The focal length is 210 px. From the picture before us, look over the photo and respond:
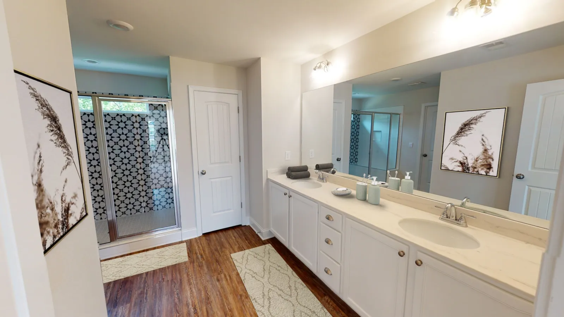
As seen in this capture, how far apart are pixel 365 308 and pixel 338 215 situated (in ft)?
2.11

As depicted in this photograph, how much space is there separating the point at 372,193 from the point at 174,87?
251 centimetres

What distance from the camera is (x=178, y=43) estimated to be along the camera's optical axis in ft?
7.00

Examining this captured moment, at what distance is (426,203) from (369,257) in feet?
2.02

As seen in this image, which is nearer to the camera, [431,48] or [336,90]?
[431,48]

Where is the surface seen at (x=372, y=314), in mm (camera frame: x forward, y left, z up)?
(1405, -615, -1060)

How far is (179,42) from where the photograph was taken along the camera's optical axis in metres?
2.12

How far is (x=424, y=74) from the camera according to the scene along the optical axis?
5.32 feet

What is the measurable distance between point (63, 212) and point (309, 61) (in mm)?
2669

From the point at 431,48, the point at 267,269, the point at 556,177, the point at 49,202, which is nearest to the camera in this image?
the point at 49,202

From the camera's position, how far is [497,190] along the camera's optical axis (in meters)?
1.30

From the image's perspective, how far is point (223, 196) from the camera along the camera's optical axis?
9.91ft

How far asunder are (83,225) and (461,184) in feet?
7.61

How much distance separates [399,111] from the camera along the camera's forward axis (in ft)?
6.24

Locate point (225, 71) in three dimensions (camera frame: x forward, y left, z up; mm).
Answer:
(2844, 771, 1192)

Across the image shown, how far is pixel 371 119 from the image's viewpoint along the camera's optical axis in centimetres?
221

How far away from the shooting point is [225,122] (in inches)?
115

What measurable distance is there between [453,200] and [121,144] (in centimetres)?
373

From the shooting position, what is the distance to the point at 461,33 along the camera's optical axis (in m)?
1.38

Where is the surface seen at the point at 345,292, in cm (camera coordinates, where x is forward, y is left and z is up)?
(161, -50, -104)

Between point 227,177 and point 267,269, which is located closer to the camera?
point 267,269

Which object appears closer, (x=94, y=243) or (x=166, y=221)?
(x=94, y=243)

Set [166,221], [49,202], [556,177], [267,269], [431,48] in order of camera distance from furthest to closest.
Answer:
[166,221], [267,269], [431,48], [556,177], [49,202]
